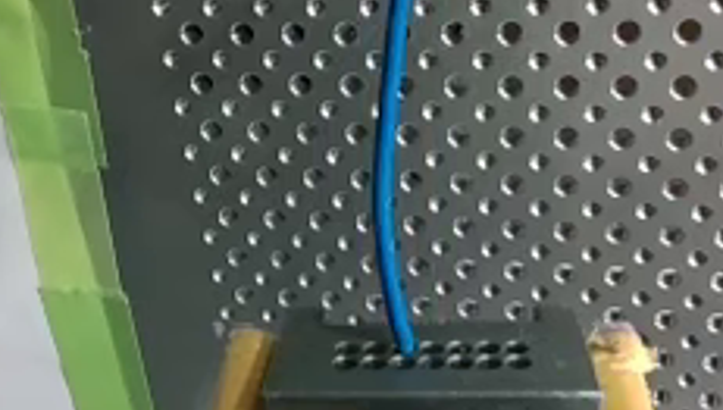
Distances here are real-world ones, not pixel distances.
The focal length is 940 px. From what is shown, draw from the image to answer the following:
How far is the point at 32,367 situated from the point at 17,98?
0.480ft

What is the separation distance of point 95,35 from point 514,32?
0.160 metres

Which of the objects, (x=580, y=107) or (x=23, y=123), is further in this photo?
(x=23, y=123)

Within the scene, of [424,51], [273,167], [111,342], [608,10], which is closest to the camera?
[608,10]

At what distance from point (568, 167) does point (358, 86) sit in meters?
0.085

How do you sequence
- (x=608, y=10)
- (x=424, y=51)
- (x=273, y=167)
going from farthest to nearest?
1. (x=273, y=167)
2. (x=424, y=51)
3. (x=608, y=10)

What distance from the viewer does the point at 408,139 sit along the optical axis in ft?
1.190

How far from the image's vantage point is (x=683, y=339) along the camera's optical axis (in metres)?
0.377

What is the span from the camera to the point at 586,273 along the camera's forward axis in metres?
0.370

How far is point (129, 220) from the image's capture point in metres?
0.411

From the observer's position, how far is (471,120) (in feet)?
1.144

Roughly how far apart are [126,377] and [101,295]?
0.048 meters

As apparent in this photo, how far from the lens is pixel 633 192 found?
348mm

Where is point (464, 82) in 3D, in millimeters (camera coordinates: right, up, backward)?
(38, 45, -347)

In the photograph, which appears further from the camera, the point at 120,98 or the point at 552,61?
the point at 120,98

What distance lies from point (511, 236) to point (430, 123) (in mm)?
57

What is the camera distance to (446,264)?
1.257 ft

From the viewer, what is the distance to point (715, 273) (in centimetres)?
35.6

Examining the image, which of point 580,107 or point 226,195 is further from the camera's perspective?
point 226,195

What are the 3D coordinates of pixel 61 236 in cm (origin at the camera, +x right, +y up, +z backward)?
(-13.1, -1.4, -42.2)

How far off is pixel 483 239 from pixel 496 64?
7.5 cm

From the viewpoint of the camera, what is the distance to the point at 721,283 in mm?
362

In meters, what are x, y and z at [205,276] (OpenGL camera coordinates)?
(-0.068, -0.032, -0.417)
